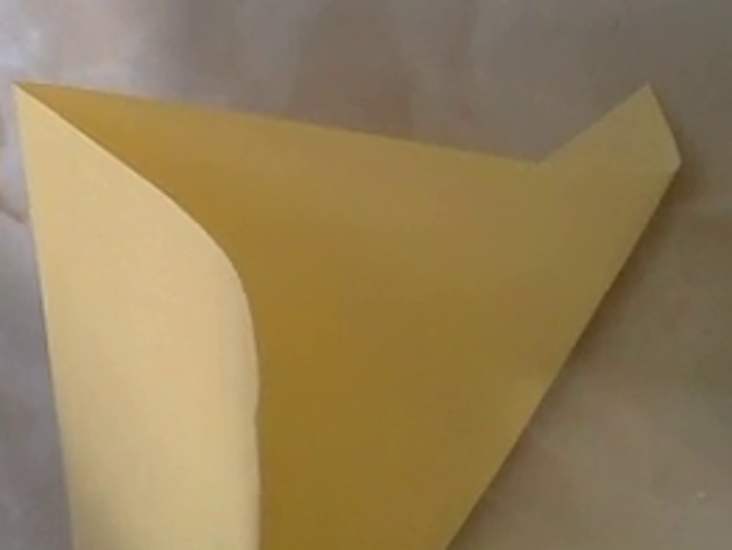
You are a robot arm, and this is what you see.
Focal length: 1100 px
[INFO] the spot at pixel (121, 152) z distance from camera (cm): 13
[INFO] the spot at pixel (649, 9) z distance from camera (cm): 11
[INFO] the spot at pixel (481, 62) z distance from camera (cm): 12
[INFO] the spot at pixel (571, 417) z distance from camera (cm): 13
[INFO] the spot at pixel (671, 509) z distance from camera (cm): 12
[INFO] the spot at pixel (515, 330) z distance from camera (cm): 12
